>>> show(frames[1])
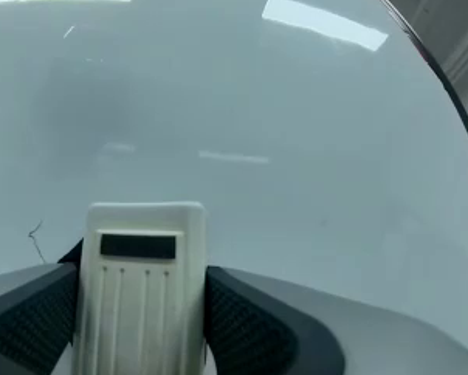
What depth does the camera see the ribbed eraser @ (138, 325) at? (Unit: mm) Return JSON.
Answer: {"value_mm": 84}
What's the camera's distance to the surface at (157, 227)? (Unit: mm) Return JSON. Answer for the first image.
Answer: {"value_mm": 90}
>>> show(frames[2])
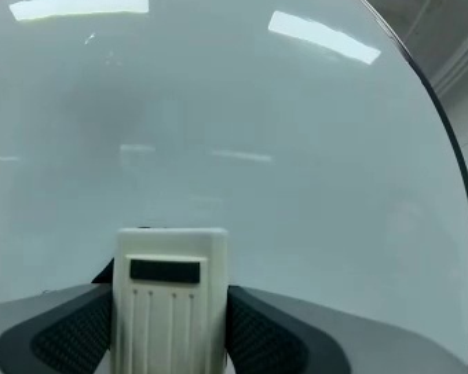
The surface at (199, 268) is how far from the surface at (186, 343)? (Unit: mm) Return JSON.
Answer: {"value_mm": 36}
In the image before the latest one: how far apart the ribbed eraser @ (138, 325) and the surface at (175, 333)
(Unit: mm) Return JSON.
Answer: {"value_mm": 15}
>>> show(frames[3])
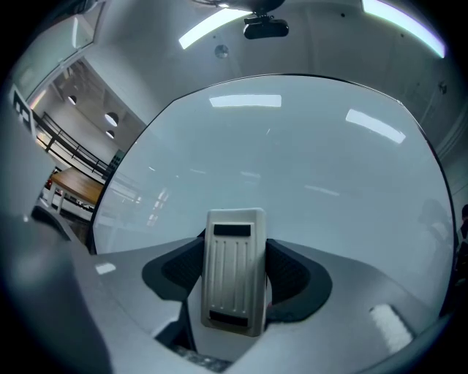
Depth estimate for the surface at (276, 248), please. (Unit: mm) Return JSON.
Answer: {"value_mm": 72}
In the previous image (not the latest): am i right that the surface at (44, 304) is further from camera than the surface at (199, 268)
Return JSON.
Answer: {"value": false}
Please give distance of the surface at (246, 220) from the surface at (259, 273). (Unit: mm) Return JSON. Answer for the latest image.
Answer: {"value_mm": 46}
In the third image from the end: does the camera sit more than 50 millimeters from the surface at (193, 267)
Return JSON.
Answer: {"value": true}
